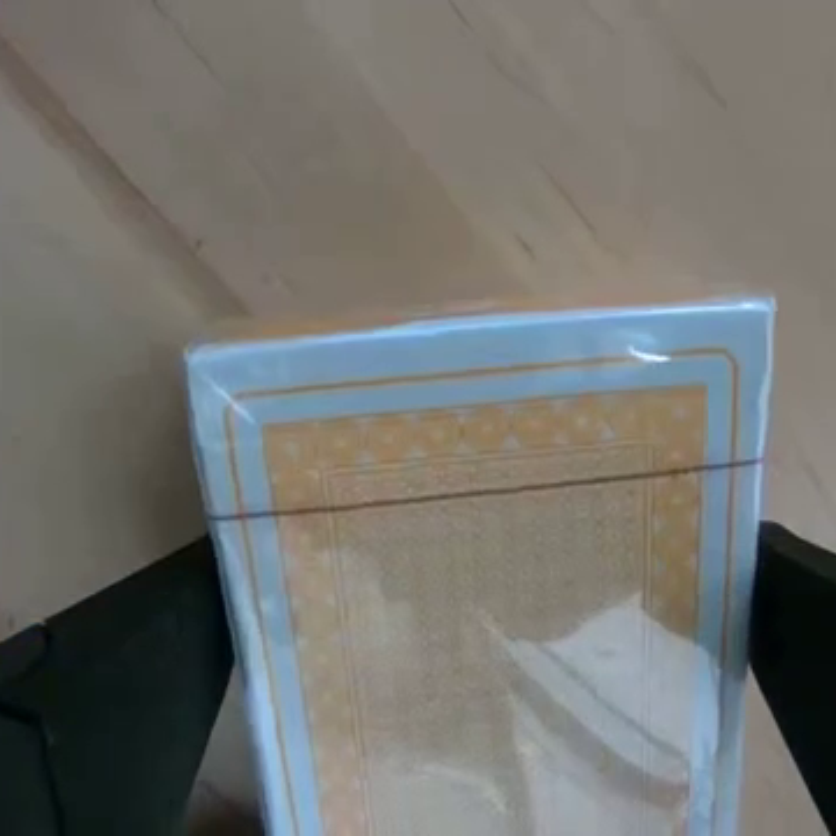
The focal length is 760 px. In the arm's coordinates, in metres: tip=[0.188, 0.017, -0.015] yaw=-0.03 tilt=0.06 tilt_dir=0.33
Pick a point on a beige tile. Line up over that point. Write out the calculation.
Beige tile: pixel (479, 523)
Spot straight below the gripper: (487, 556)
Gap right in the picture ≈ -0.004 m
Gap up in the picture ≈ 0.015 m
Picture right, in the arm's axes = (cos(yaw), sin(yaw)) = (cos(-0.03), sin(-0.03)) = (1.000, -0.030)
Picture up, in the arm's axes = (-sin(yaw), cos(yaw)) = (0.030, 1.000)
Move = gap right × picture right + gap up × picture up = -0.004 × (1.000, -0.030) + 0.015 × (0.030, 1.000) = (-0.004, 0.015) m
Goal = tip + move = (0.188, 0.017) + (-0.004, 0.015) = (0.184, 0.032) m
Length of the move = √((-0.004)² + 0.015²) = 0.016 m
Lined up before moving (within 0.02 m)? 0.016 < 0.02, so yes
